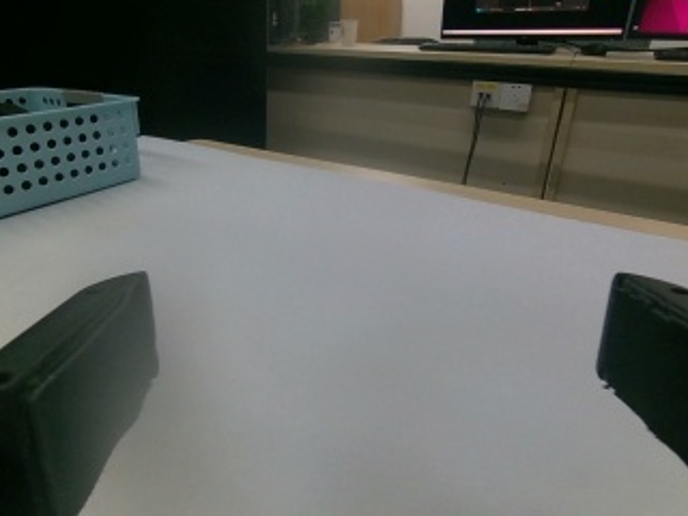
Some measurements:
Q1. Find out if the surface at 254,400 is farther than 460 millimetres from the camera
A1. No.

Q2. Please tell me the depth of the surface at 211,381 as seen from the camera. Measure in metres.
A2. 0.224 metres.

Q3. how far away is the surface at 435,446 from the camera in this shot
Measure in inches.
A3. 7.6 inches.

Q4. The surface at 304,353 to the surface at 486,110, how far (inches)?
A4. 54.2 inches.

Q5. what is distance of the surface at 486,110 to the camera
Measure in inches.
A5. 56.7 inches.

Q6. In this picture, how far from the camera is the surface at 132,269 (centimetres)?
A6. 32.2 centimetres.

